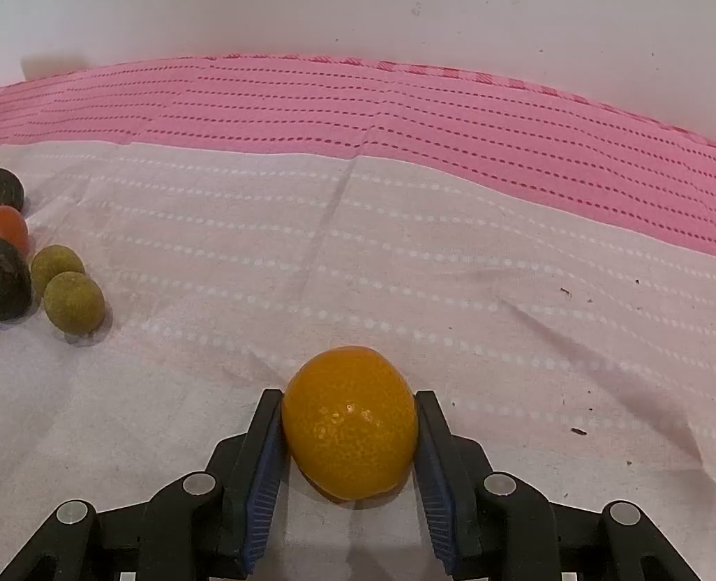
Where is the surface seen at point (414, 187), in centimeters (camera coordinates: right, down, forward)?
(2.7, -4.8, 19.9)

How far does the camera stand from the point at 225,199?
0.19 meters

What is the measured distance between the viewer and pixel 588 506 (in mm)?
106

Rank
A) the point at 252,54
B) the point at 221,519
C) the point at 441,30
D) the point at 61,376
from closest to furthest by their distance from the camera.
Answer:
the point at 221,519
the point at 61,376
the point at 441,30
the point at 252,54

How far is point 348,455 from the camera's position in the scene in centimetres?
9.7

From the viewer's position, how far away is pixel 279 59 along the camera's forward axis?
30.8 centimetres

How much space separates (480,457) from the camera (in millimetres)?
91

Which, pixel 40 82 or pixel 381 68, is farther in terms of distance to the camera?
pixel 40 82

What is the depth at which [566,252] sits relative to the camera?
0.579ft

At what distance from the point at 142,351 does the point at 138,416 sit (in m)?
0.03

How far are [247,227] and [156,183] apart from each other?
68 millimetres

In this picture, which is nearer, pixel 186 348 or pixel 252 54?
pixel 186 348

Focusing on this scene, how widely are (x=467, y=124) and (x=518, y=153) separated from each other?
0.04 m

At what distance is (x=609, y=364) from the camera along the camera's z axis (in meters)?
0.14

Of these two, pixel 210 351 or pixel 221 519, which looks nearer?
pixel 221 519

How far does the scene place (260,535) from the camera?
0.249ft

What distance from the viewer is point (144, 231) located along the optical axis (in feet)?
0.59

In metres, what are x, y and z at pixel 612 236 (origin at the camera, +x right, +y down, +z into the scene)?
(0.126, -0.027, 0.186)

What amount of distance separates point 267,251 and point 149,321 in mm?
55

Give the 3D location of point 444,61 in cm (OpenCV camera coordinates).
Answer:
(6.9, -18.0, 30.1)

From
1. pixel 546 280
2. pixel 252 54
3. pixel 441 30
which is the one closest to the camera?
pixel 546 280

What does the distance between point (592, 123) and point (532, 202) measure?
0.12 metres
